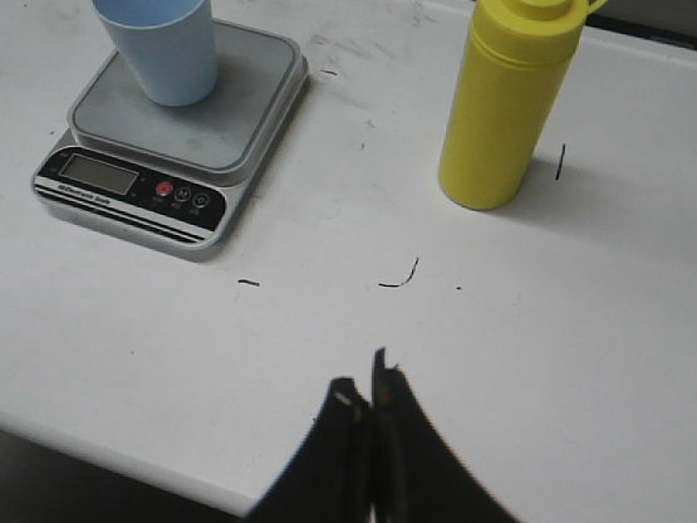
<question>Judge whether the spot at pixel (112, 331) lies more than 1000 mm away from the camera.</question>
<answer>no</answer>
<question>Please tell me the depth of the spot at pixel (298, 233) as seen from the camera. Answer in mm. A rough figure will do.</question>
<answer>approximately 457 mm</answer>
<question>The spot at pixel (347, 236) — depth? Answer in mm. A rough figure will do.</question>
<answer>approximately 456 mm</answer>
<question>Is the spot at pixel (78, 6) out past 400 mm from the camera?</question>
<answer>yes</answer>
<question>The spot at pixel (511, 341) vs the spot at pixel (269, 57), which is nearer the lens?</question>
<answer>the spot at pixel (511, 341)</answer>
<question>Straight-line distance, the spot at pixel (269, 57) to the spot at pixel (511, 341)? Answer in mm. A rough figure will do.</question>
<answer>approximately 287 mm</answer>
